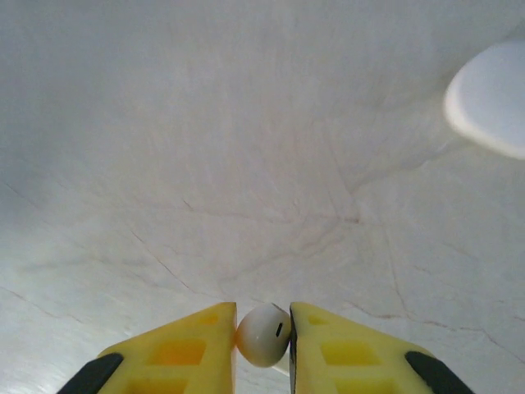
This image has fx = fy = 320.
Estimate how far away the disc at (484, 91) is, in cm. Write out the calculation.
Physical size ≈ 4.1 cm
Edges: (484, 50), (484, 145)
Size in the image = 145 - 50 = 95 px
Distance from the camera = focal length * physical size / size in the image = 320 * 4.1 / 95 = 13.8 cm
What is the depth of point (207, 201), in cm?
19.2
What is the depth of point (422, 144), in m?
0.164
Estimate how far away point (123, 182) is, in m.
0.204
